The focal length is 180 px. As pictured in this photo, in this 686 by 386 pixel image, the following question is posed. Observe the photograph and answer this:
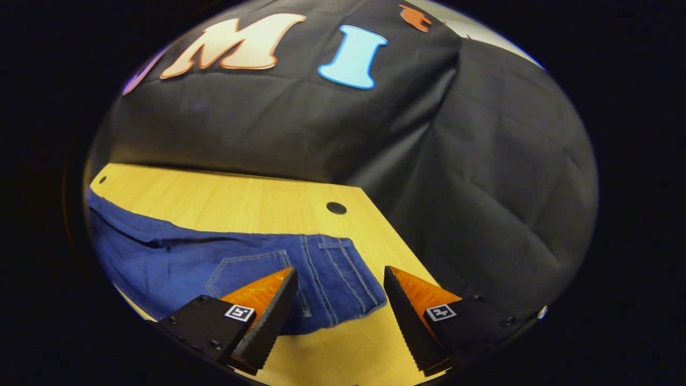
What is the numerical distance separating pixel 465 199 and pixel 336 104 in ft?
1.97

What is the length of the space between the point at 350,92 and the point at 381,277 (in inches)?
20.06

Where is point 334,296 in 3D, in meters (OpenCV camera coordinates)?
(-0.011, 0.142, 0.182)

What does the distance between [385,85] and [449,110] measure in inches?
14.31

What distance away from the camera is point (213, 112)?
0.27 m

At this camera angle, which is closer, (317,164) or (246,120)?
(246,120)

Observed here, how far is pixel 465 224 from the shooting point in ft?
1.78

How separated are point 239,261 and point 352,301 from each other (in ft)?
0.52

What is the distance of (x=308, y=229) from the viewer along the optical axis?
0.32m

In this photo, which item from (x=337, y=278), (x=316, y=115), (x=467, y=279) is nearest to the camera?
(x=337, y=278)

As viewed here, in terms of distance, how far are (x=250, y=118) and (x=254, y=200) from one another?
22.7 centimetres

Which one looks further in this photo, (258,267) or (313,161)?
(313,161)

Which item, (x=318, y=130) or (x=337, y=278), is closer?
(x=337, y=278)

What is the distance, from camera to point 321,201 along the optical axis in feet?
1.48

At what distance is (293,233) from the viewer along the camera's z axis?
0.981 feet

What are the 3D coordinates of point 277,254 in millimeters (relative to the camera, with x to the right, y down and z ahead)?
(-93, 93, 219)

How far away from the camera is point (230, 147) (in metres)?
0.35

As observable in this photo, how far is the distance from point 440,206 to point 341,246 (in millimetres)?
554

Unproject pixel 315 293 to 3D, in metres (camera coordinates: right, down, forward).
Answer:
(-0.034, 0.135, 0.179)

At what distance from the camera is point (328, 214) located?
0.40 m

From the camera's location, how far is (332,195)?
0.51 m

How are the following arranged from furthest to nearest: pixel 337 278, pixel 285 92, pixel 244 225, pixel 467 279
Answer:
pixel 467 279 > pixel 285 92 > pixel 244 225 > pixel 337 278

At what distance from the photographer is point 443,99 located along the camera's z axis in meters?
0.56
